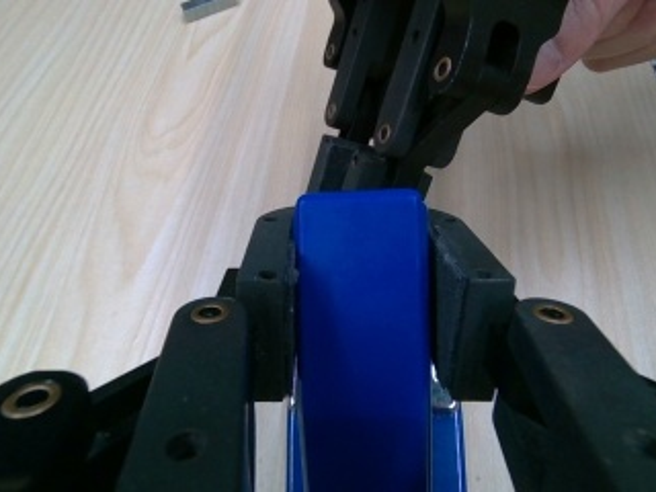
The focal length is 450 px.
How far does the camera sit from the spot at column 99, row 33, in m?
About 0.309 meters.
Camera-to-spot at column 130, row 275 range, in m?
About 0.197 meters.
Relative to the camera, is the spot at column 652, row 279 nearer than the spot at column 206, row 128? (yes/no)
Yes.
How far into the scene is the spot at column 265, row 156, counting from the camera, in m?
About 0.224 meters.
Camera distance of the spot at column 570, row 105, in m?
About 0.218 meters.
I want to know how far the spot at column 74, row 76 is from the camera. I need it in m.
About 0.285 meters.
